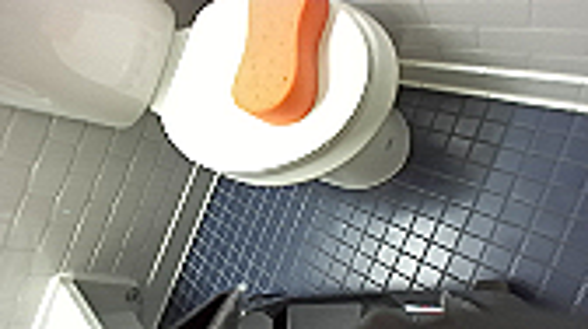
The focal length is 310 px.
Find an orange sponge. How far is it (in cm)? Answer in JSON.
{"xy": [281, 54], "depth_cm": 42.5}
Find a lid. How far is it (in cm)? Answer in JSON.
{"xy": [229, 124], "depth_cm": 55.7}
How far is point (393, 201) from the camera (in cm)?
81.1
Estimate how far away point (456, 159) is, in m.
0.746
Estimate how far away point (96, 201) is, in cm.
93.0
